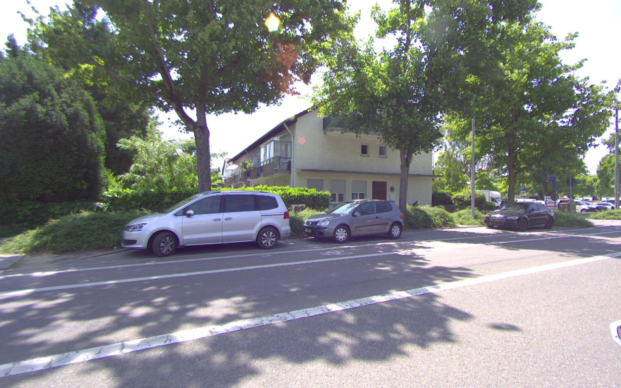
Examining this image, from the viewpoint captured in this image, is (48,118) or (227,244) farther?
(48,118)

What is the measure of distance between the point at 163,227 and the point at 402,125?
11.1m

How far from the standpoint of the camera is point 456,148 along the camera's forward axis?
99.6ft

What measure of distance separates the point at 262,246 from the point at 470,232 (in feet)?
31.8

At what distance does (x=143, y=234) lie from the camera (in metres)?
8.23

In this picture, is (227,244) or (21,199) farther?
(21,199)

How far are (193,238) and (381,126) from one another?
10.6 metres

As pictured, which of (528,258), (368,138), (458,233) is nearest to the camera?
(528,258)

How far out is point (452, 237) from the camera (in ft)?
41.4

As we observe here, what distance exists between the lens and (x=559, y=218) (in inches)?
805

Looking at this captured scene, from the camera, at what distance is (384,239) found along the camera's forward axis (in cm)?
1181

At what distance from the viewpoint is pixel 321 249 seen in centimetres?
930

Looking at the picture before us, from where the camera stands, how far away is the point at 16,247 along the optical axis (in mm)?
8547

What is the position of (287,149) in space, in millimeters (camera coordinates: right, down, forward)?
(-1718, -3183, 24240)

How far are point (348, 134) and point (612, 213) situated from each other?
25.9 m

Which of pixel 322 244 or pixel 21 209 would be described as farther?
pixel 21 209

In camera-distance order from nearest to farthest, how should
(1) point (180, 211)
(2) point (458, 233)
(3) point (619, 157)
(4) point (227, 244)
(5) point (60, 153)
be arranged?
(1) point (180, 211) < (4) point (227, 244) < (5) point (60, 153) < (2) point (458, 233) < (3) point (619, 157)

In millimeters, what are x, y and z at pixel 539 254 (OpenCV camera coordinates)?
(5829, 1478, 8315)

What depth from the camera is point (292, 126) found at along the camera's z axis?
23.0 metres

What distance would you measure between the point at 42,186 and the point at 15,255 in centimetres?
626

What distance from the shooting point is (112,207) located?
1340 cm

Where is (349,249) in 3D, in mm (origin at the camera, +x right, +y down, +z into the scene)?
(1107, 1523, 9279)

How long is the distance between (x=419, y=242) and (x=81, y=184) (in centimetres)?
1295
